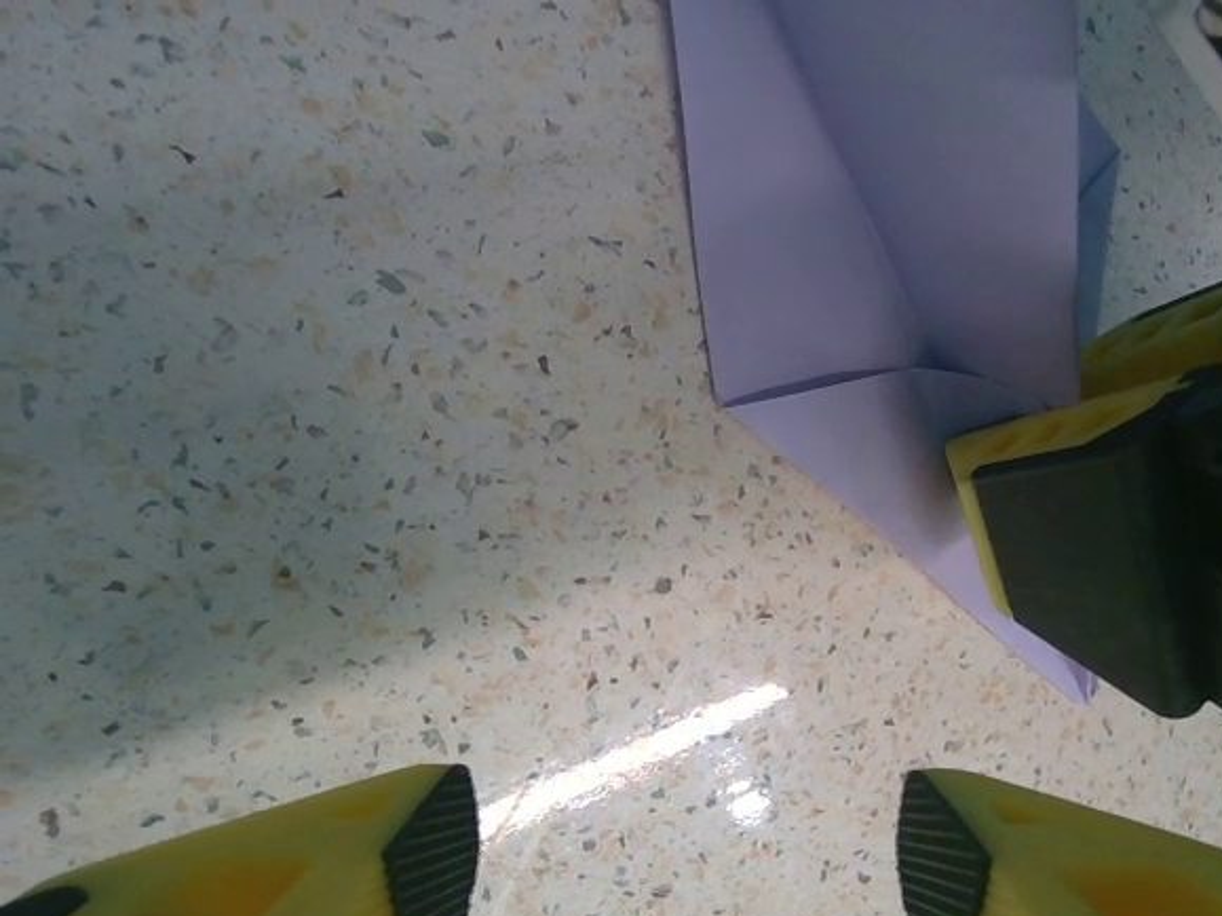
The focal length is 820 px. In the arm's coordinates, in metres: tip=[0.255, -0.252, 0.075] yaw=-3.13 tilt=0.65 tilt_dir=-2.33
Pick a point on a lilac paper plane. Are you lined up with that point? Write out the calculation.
Lilac paper plane: pixel (887, 191)
Spot straight below the gripper: (521, 683)
Error right in the picture ≈ 0.079 m
Error up in the picture ≈ 0.100 m
Picture right, in the arm's axes = (cos(yaw), sin(yaw)) = (cos(-3.13), sin(-3.13)) = (-1.000, -0.012)
Picture up, in the arm's axes = (-sin(yaw), cos(yaw)) = (0.012, -1.000)
Move = error right · picture right + error up · picture up = 0.079 · (-1.000, -0.012) + 0.100 · (0.012, -1.000) = (-0.078, -0.101) m
Goal = tip + move = (0.255, -0.252) + (-0.078, -0.101) = (0.177, -0.353) m
Distance to move = √((-0.078)² + (-0.101)²) = 0.128 m
Lined up (within 0.02 m)? 0.128 ≥ 0.02, so no
